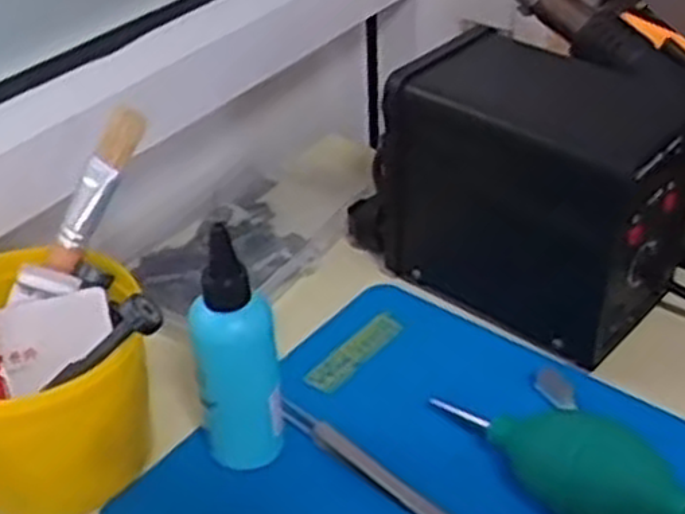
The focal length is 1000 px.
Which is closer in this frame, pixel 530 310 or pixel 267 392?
pixel 267 392

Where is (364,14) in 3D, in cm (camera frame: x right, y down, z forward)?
(1.7, -19.0, 78.1)

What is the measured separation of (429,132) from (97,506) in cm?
26.0

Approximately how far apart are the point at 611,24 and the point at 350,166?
215 millimetres

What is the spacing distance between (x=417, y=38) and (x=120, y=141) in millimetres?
378

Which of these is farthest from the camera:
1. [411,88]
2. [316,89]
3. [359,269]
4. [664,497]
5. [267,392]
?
[316,89]

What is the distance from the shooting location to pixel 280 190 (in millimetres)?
713

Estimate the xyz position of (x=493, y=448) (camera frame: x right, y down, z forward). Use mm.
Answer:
(77, 98, 505)

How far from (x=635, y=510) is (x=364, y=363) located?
179 millimetres

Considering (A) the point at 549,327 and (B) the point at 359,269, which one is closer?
(A) the point at 549,327

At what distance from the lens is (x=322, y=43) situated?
0.788 meters

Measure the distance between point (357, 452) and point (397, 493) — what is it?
0.031 meters

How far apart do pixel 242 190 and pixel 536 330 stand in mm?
278

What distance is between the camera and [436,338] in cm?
57.9

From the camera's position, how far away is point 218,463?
1.658 feet

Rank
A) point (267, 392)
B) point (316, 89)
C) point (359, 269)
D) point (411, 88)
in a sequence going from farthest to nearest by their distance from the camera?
1. point (316, 89)
2. point (359, 269)
3. point (411, 88)
4. point (267, 392)

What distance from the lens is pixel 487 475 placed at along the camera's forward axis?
49.6cm

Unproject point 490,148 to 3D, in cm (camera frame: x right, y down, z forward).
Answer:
(7.9, -5.7, 52.5)

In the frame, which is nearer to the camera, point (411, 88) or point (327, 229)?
point (411, 88)

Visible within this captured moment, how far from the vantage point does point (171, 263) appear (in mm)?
626

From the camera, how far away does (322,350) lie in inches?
22.55

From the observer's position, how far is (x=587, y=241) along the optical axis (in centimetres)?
51.7

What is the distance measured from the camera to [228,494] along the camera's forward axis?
1.635 ft
